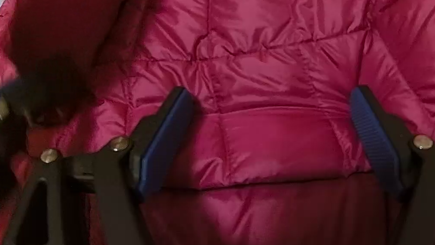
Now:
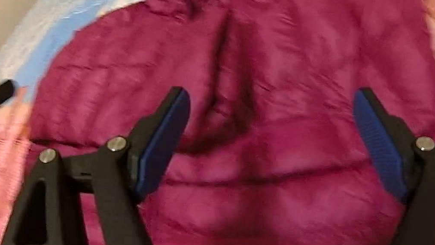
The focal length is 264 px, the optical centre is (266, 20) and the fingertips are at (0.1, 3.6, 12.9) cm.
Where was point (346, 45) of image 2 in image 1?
[349, 7]
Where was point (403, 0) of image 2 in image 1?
out of view
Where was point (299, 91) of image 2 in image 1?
[284, 63]
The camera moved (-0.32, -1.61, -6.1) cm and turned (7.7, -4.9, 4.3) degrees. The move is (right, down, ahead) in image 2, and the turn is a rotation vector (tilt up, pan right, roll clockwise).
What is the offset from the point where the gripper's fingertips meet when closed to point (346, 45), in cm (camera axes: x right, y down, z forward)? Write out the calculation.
Same point in image 1: (349, 7)
Lens distortion: small
Without the rotation = (349, 7) rotated by (-7.7, 4.9, -4.3) degrees = (375, 35)
Disparity in x = 375 − 346 = 29 px
Pixels from centre = 375 − 266 = 109 px
Depth = (focal length × move right − pixels from centre × move ahead) ÷ disparity = (264 × (-0.32) − 109 × (-6.1)) ÷ 29 = (-84.48 − (-664.9)) ÷ 29 = 580.42 ÷ 29 = 20.0 cm
Right of the camera ≈ 6.3 cm
Down from the camera ≈ 1.9 cm
From the fingertips = (right, down, depth) − fingertips = (6.3, 1.9, 20.0) − (0.1, 3.6, 12.9) = (6.2, -1.7, 7.1) cm
If I closed now, would that point be between the fingertips? no
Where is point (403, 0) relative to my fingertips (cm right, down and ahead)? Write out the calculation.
Same point in image 1: out of view, so can't triangulate
Depth by eye ≈ 18.3 cm
Right of the camera ≈ 10.5 cm
Down from the camera ≈ -1.6 cm
From the fingertips = (right, down, depth) − fingertips = (10.5, -1.6, 18.3) − (0.1, 3.6, 12.9) = (10.4, -5.2, 5.4) cm
If I closed now, would that point be between the fingertips? no
